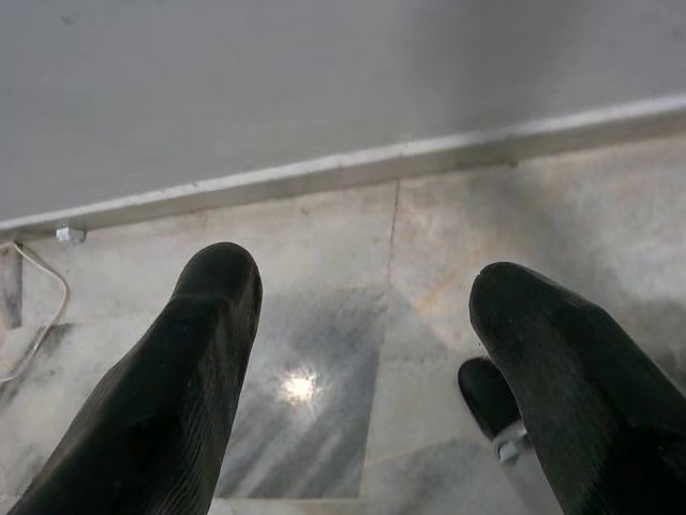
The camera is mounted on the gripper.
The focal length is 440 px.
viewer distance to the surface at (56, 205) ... 31 inches
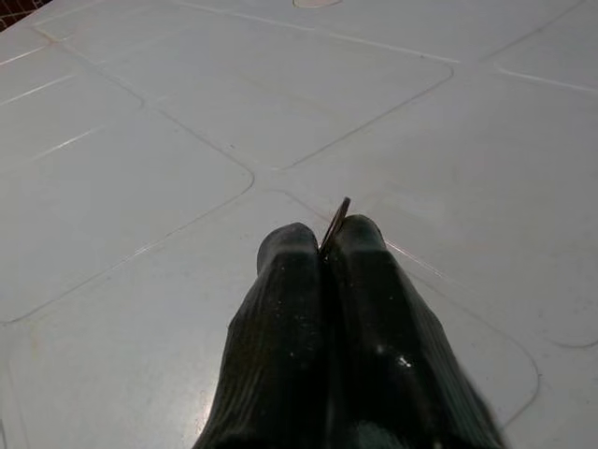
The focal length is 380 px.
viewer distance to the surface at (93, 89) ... 10 inches
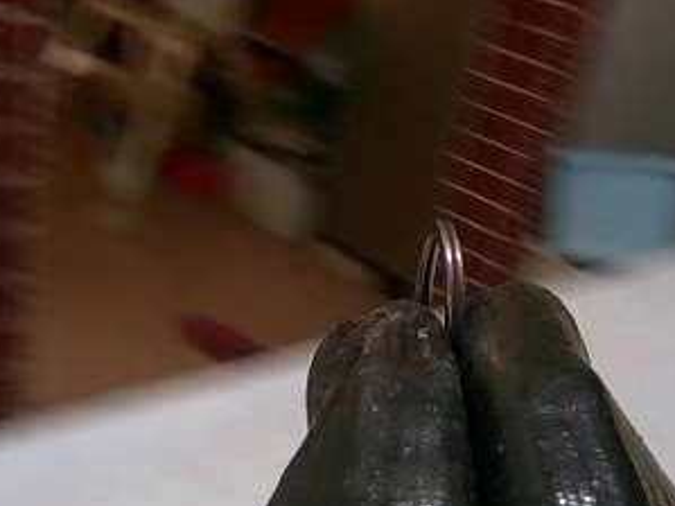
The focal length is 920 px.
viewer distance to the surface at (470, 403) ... 3 inches
